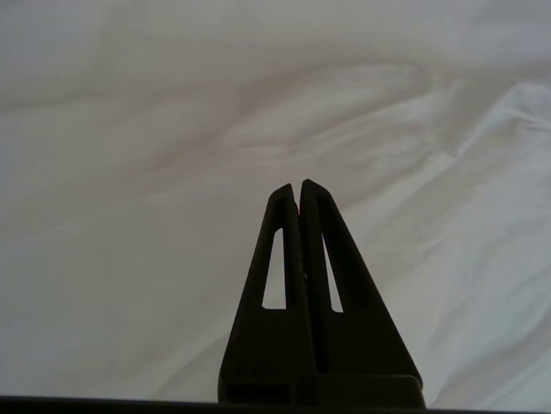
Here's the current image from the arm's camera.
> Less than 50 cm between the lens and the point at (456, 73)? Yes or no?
yes
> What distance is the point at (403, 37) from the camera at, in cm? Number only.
35.8
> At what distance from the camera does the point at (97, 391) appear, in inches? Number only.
8.1
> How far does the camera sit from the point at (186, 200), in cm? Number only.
24.4
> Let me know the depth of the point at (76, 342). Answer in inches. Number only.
8.1
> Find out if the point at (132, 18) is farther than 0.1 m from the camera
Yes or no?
yes
